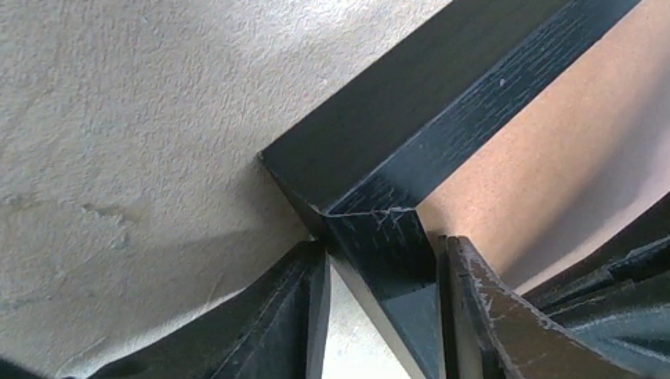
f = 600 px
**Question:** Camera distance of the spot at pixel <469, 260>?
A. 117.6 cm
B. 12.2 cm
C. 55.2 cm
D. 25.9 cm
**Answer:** B

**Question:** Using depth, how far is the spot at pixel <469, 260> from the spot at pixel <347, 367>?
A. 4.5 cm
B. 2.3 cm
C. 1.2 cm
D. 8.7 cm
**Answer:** D

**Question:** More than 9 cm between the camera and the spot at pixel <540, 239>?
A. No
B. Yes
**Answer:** B

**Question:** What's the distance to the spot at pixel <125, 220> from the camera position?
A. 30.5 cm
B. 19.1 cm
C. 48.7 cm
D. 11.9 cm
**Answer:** D

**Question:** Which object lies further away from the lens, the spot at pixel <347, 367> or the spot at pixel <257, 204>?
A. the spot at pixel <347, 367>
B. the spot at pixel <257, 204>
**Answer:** A

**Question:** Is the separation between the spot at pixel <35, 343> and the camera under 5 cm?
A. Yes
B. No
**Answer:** B

